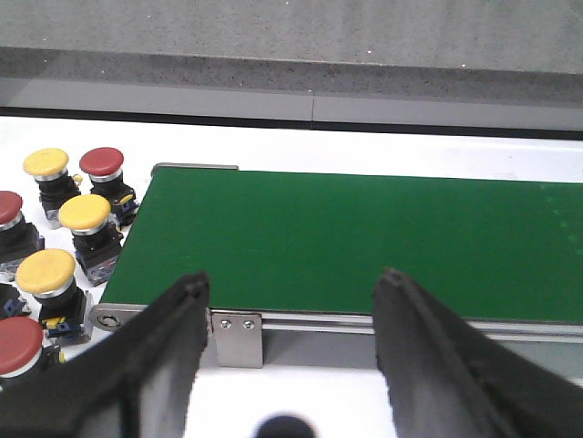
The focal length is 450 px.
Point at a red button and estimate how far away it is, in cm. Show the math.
Position in the image: (102, 161)
Endpoints: (80, 161), (123, 161)
Span in pixels = 123 - 80 = 43 px
Actual span ~ 3.7 cm
Distance = focal length * actual span / span in pixels = 450 * 3.7 / 43 = 38.7 cm
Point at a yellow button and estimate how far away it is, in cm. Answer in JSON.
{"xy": [46, 271], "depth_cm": 31.2}
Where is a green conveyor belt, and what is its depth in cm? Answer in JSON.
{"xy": [290, 242], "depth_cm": 34.5}
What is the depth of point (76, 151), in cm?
53.5
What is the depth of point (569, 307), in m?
0.31
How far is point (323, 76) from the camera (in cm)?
52.8
